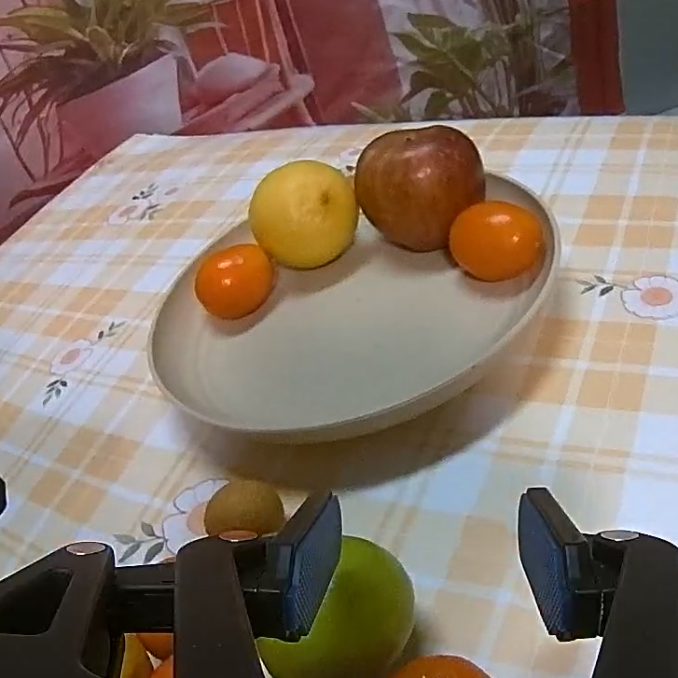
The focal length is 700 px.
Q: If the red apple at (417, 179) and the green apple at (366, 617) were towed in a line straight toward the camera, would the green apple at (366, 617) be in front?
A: Yes.
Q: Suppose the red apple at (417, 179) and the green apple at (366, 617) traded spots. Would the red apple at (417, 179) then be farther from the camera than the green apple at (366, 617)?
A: No.
